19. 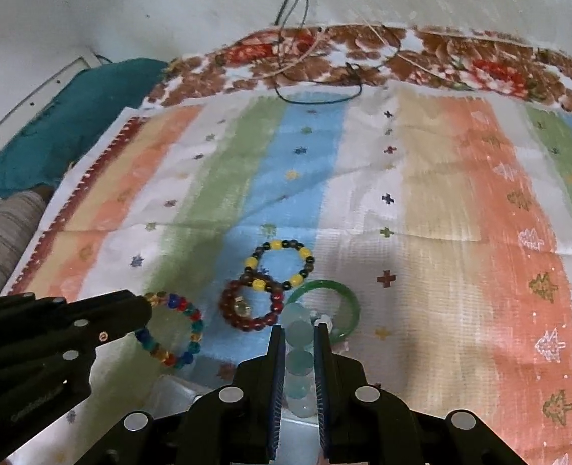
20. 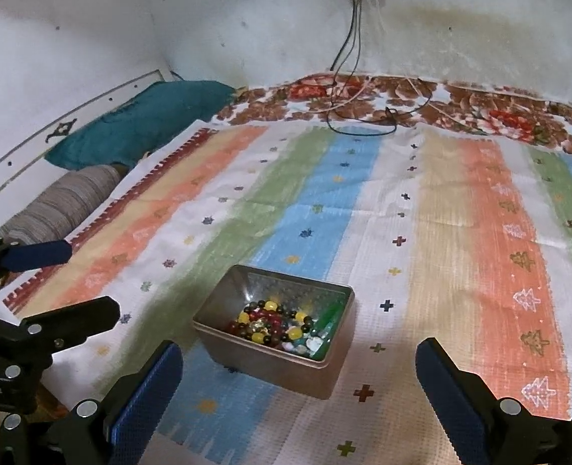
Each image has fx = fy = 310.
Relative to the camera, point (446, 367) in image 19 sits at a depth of 22.9 cm.
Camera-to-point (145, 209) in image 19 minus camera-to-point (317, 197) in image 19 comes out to 7.8 cm.
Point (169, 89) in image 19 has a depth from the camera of 81.1 cm.
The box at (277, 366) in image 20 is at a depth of 25.3 cm.
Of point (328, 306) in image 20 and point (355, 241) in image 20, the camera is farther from point (355, 241) in image 20.
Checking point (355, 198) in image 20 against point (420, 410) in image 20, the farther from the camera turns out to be point (355, 198) in image 20.
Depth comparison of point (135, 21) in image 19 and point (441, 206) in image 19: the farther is point (135, 21) in image 19.
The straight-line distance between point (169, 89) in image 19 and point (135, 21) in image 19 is 39.6 cm.
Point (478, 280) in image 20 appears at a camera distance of 33.6 cm.
